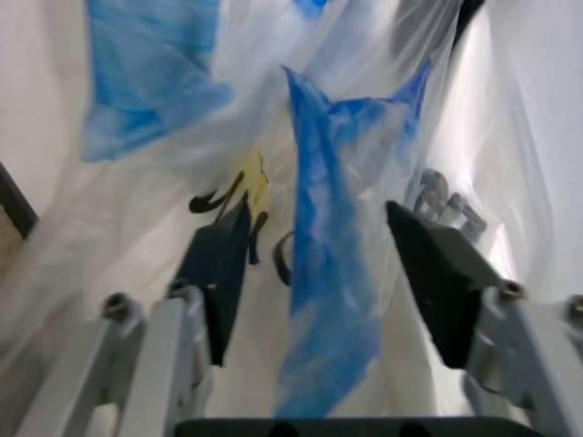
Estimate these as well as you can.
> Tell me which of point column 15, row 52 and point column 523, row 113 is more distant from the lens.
Point column 15, row 52.
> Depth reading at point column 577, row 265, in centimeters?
Approx. 22.7 cm.
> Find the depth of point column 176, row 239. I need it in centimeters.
Approx. 37.7 cm.
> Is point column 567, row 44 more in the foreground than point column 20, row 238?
Yep.
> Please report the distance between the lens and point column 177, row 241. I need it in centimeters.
Approx. 37.7 cm.
